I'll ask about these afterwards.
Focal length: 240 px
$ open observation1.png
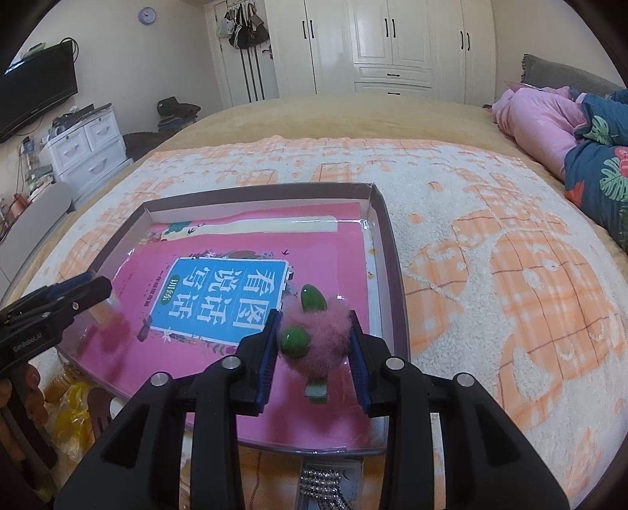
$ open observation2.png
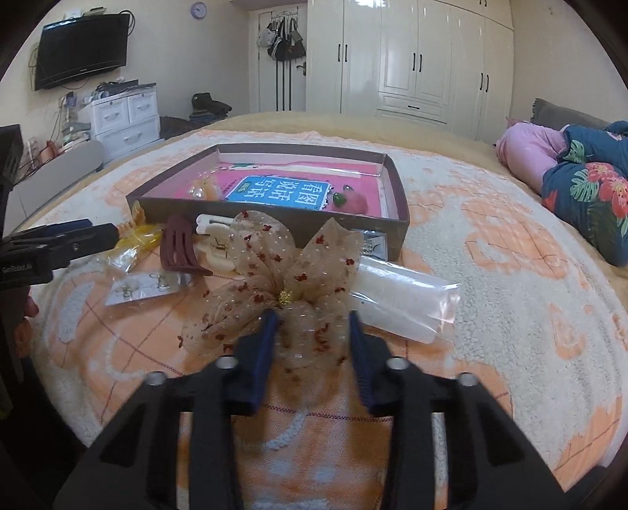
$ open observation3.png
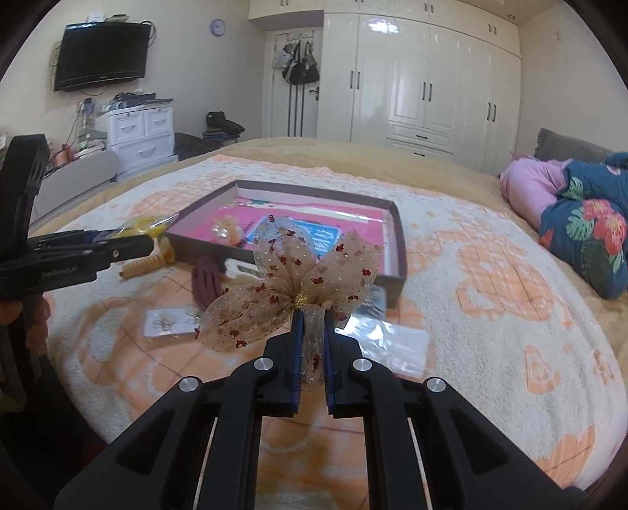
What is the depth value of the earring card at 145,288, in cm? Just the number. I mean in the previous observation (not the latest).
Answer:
14.2
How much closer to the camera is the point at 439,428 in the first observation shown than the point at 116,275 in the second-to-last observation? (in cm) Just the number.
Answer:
6.1
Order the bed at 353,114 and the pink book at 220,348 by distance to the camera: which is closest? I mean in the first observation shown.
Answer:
pink book
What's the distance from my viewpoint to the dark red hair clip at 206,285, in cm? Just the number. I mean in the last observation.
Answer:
21.4
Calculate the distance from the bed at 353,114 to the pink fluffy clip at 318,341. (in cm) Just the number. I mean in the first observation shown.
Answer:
78.4
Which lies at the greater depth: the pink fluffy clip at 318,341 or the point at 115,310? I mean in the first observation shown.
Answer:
point at 115,310
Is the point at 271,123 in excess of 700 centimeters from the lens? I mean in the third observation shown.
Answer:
no
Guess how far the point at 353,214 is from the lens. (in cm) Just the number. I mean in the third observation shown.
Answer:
41.2
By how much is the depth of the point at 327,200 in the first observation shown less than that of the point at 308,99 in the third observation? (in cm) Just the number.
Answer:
249.1
